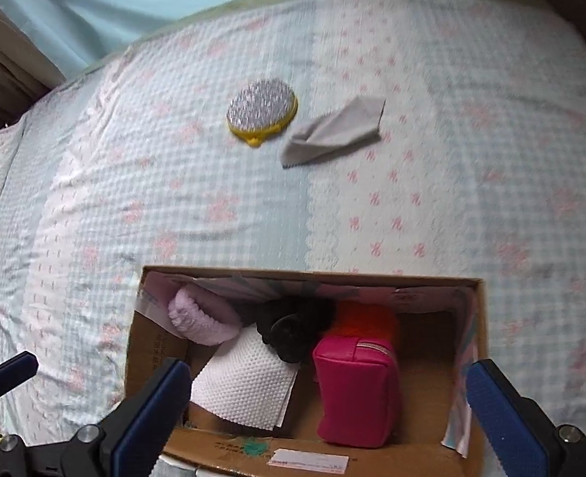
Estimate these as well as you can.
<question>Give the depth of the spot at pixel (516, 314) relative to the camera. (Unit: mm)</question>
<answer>The camera is 273 mm from the spot at pixel (516, 314).</answer>
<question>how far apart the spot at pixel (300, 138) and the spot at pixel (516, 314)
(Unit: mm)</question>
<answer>I'd say 328 mm.</answer>
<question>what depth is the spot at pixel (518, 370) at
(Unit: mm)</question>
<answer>The depth is 252 mm.</answer>
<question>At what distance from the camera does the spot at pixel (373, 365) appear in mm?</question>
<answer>It's roughly 231 mm from the lens.</answer>
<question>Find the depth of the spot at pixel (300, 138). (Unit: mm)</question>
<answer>Around 414 mm.</answer>
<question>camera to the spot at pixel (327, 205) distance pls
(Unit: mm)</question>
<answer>It's 380 mm away.</answer>
